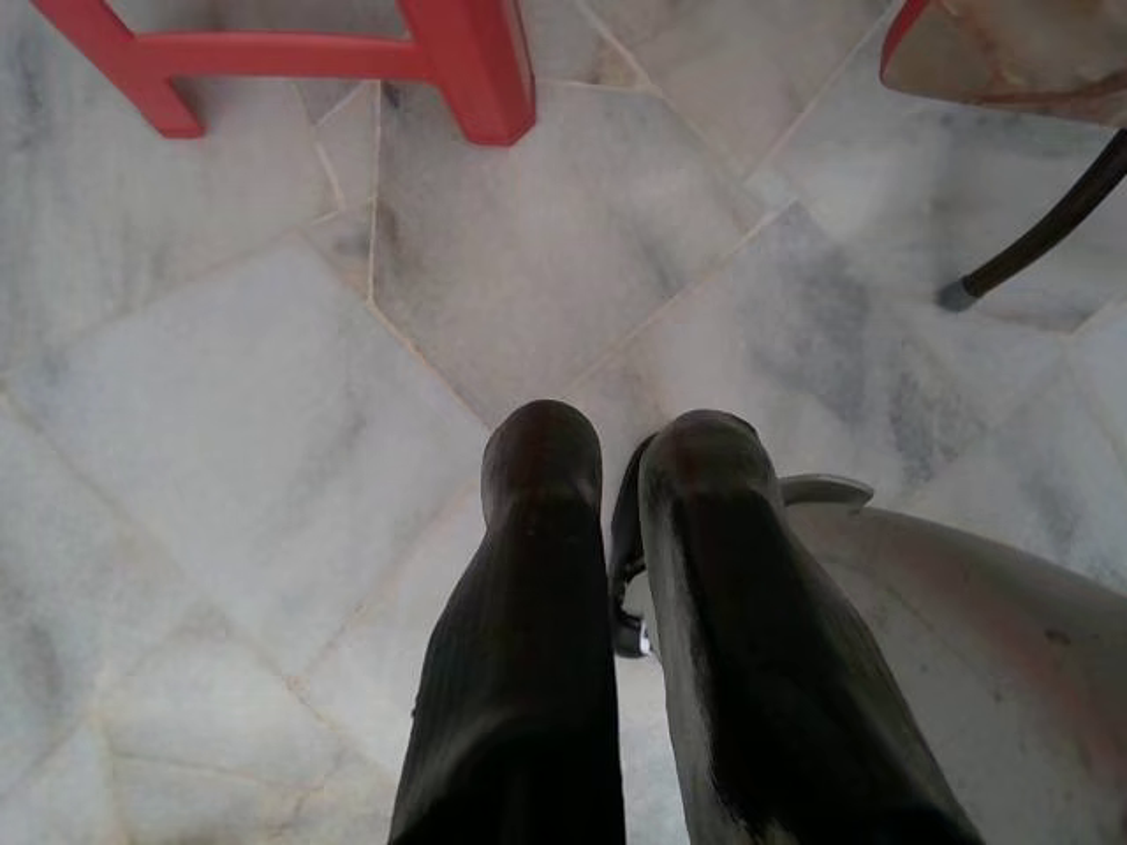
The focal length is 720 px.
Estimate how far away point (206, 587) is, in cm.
64.1
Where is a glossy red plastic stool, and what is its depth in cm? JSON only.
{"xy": [467, 48], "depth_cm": 48.3}
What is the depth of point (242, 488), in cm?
63.9
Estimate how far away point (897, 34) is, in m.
0.353
